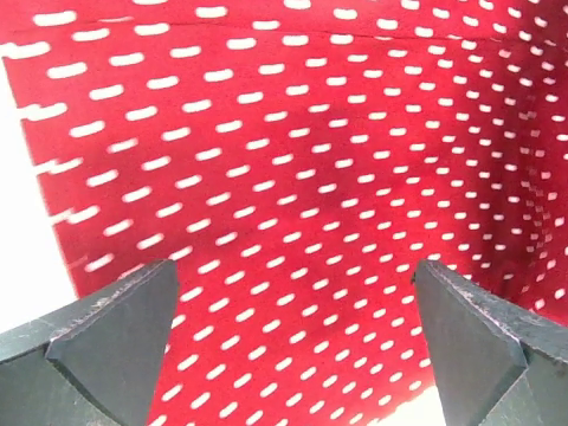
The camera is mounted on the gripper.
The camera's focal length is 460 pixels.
Operator: In terms of distance from the camera, does the point at (170, 10) exceed the point at (497, 181)?
A: No
B: Yes
Robot: A
Operator: What is the Euclidean distance between the point at (434, 105) and the point at (262, 299)?
A: 61mm
B: 188mm
C: 107mm
Robot: C
Operator: How far does the camera sit from the point at (262, 299)?
A: 187mm
B: 362mm
C: 97mm
Robot: A
